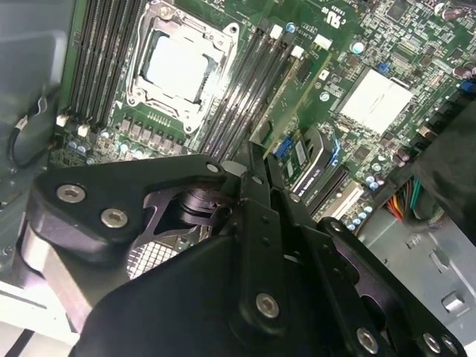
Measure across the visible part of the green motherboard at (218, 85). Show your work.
Physical size ≈ 31.8 cm
Endpoints: (66, 61), (427, 119)
Apparent size = √((427 − 66)² + (119 − 61)²) = 366 px
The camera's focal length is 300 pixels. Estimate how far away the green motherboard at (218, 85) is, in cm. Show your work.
Distance = focal length × physical size ÷ apparent size = 300 × 31.8 ÷ 366 = 26.1 cm
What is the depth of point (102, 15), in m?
0.229
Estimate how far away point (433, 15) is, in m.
0.215
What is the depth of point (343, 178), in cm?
28.1
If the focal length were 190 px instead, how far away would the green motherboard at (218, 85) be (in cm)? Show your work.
Distance = focal length × physical size ÷ apparent size = 190 × 31.8 ÷ 366 = 16.5 cm
